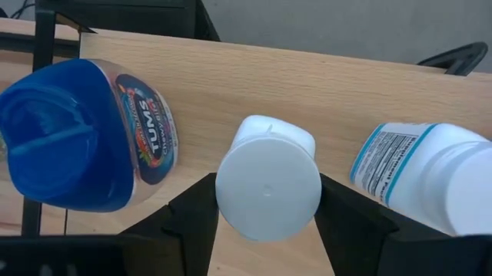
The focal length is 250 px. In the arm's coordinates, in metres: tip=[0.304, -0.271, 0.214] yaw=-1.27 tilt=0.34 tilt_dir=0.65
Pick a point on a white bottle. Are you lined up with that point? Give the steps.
White bottle: pixel (267, 188)
Where the gripper would land: (268, 181)
Error right in the image: about 0.000 m
Error up in the image: about 0.002 m
Image right, in the arm's axes = (cos(yaw), sin(yaw)) = (cos(-1.27), sin(-1.27)) = (0.296, -0.955)
Image up, in the arm's axes = (-sin(yaw), cos(yaw)) = (0.955, 0.296)
Move = error right * image right + error up * image up = 0.000 * (0.296, -0.955) + 0.002 * (0.955, 0.296) = (0.002, 0.001) m
Goal = tip + move = (0.304, -0.271) + (0.002, 0.001) = (0.306, -0.270) m
Distance to move = sqrt(0.002^2 + 0.001^2) = 0.002 m
Lined up (within 0.02 m)? 0.002 < 0.02, so yes
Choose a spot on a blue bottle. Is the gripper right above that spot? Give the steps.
Blue bottle: pixel (69, 138)
Where the gripper would land: (268, 181)
Error right in the image: about -0.073 m
Error up in the image: about 0.020 m
Image right, in the arm's axes = (cos(yaw), sin(yaw)) = (cos(-1.27), sin(-1.27)) = (0.296, -0.955)
Image up, in the arm's axes = (-sin(yaw), cos(yaw)) = (0.955, 0.296)
Move = error right * image right + error up * image up = -0.073 * (0.296, -0.955) + 0.020 * (0.955, 0.296) = (-0.003, 0.076) m
Goal = tip + move = (0.304, -0.271) + (-0.003, 0.076) = (0.301, -0.195) m
Distance to move = sqrt((-0.003)^2 + 0.076^2) = 0.076 m
Lined up (within 0.02 m)? 0.076 >= 0.02, so no
